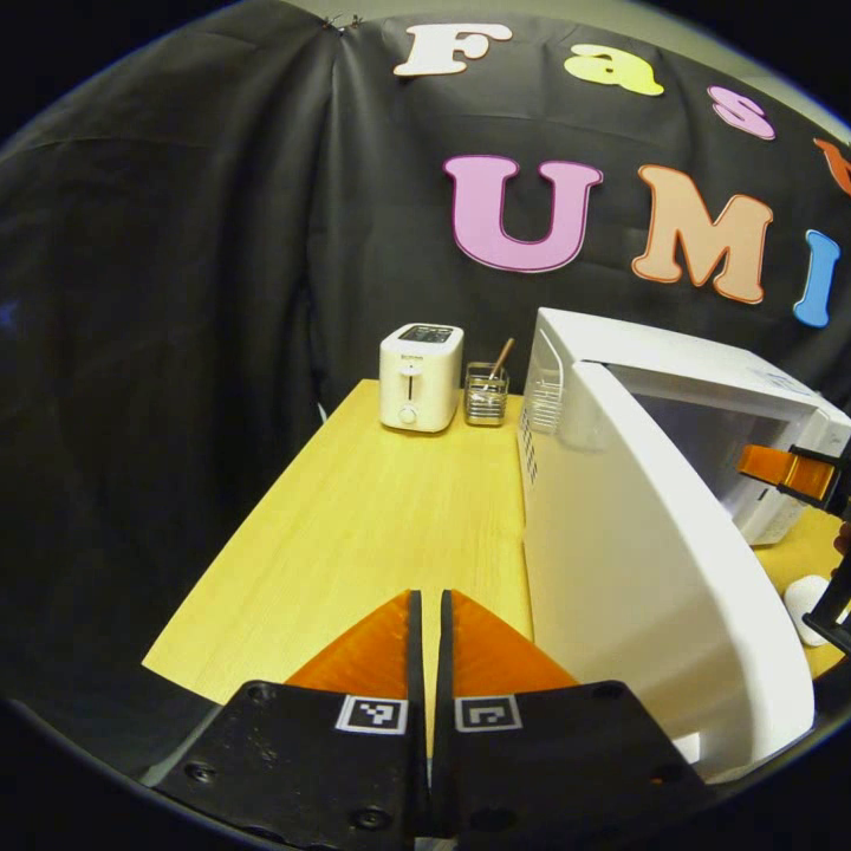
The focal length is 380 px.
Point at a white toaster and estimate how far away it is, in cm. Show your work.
Pixel: (421, 375)
Opposite edges: (379, 373), (459, 382)
Apparent size = √((459 − 379)² + (382 − 373)²) = 81 px
Physical size ≈ 13.0 cm
Distance from the camera = focal length × physical size ÷ apparent size = 380 × 13.0 ÷ 81 = 61.0 cm
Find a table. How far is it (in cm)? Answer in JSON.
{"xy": [374, 520], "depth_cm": 43.5}
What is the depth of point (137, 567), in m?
0.404
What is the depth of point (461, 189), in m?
0.632
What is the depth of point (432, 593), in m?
0.344
